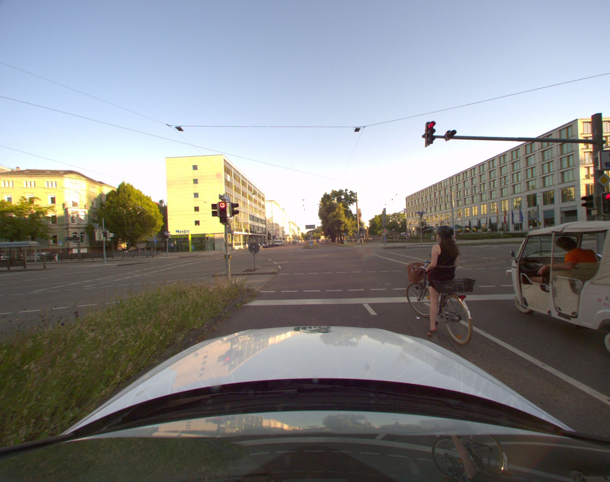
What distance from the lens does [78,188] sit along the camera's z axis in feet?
169

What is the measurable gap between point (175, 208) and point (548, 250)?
62746 mm

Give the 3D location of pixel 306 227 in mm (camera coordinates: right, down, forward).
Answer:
(-599, -2416, 47575)

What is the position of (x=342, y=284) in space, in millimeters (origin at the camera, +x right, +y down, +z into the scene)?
(1175, 1567, 7990)

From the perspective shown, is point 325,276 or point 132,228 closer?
point 325,276

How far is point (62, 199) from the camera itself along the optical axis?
4517 centimetres

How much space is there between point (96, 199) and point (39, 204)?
28.3 ft

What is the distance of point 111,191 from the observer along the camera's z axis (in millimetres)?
47753

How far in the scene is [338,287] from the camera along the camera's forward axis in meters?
7.54

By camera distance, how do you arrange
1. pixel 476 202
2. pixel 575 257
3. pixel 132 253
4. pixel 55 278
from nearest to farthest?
pixel 575 257
pixel 55 278
pixel 132 253
pixel 476 202

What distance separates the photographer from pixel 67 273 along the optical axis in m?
16.7

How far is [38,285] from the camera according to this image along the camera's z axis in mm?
12280

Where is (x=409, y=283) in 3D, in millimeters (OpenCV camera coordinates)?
(2059, 899, 4688)

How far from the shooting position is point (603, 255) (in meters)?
2.94

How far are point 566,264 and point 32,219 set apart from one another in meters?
64.5

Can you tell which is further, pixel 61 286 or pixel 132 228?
pixel 132 228

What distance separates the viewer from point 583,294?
311 cm

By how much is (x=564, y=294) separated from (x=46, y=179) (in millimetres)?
69880

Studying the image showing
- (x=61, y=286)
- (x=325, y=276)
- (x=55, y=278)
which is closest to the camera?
(x=325, y=276)

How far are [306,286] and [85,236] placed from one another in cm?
5990

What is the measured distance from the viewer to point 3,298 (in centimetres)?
910

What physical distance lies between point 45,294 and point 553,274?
51.4 ft

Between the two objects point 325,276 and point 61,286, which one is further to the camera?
point 61,286
